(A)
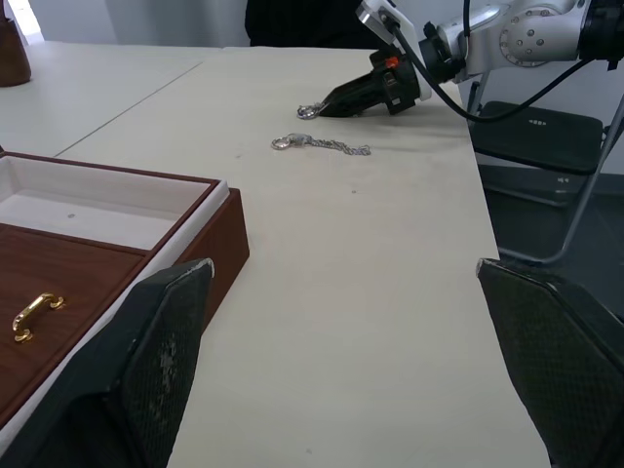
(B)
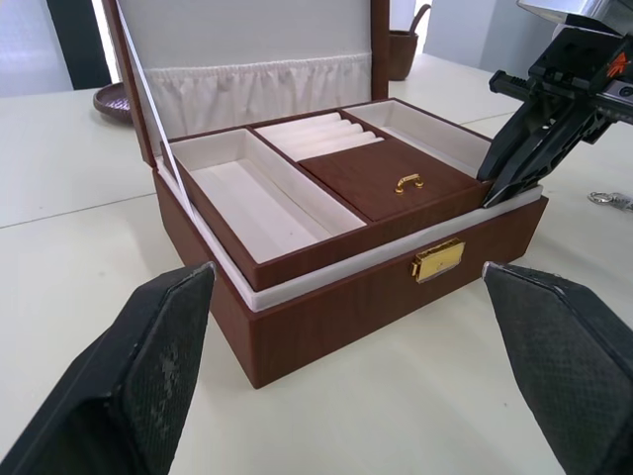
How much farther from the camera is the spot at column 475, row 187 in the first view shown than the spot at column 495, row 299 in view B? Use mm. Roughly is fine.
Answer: 210 mm
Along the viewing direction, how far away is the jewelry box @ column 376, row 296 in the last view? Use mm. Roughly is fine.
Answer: 209 mm
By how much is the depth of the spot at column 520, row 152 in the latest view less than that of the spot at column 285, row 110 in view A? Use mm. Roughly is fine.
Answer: 221 mm
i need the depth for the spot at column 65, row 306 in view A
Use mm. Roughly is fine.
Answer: 144 mm
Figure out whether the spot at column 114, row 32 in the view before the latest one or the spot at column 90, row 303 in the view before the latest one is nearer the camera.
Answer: The spot at column 90, row 303 in the view before the latest one
